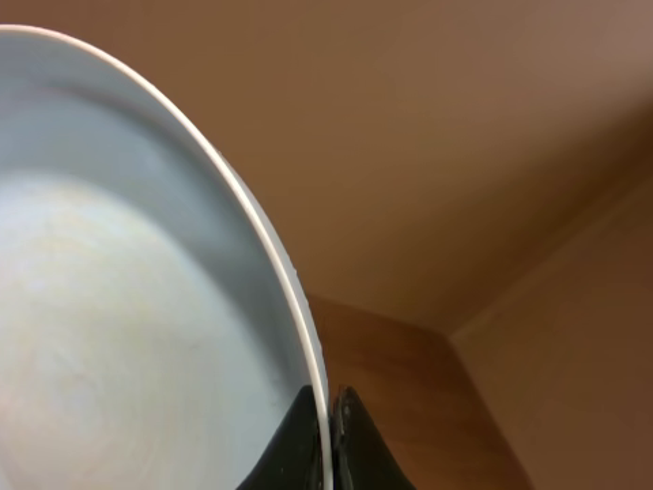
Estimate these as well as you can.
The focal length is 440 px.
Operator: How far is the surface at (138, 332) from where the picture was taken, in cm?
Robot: The camera sees the surface at (138, 332) at a depth of 12.6 cm.
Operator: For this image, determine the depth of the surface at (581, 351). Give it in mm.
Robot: From the viewpoint of this photo, the surface at (581, 351) is 756 mm away.
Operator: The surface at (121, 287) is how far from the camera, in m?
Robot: The surface at (121, 287) has a depth from the camera of 0.126 m.
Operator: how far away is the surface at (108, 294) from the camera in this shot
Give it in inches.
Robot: From where the picture was taken, the surface at (108, 294) is about 5.0 in away.
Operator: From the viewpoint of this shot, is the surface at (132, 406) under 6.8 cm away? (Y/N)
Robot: N
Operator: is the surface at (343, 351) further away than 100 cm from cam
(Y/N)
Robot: N
